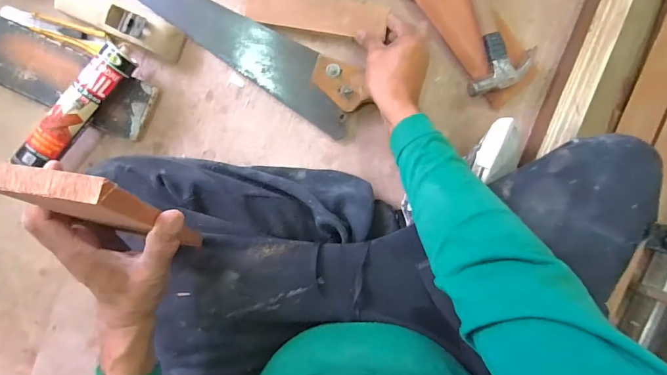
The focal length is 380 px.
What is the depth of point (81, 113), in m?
0.509
